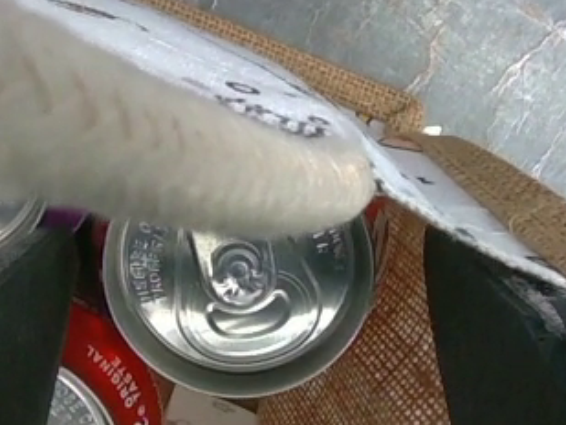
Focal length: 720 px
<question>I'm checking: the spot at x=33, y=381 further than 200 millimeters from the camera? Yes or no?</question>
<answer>No.</answer>
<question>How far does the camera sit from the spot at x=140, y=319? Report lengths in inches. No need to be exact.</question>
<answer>Approximately 6 inches.</answer>
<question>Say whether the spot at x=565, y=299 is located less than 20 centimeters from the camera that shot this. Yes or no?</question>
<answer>Yes.</answer>
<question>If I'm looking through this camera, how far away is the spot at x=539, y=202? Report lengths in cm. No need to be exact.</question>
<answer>Approximately 13 centimeters.</answer>
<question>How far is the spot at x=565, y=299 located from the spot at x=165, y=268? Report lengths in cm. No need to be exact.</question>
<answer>Approximately 7 centimeters.</answer>
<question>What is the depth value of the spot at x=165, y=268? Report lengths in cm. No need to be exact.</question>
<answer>Approximately 14 centimeters.</answer>
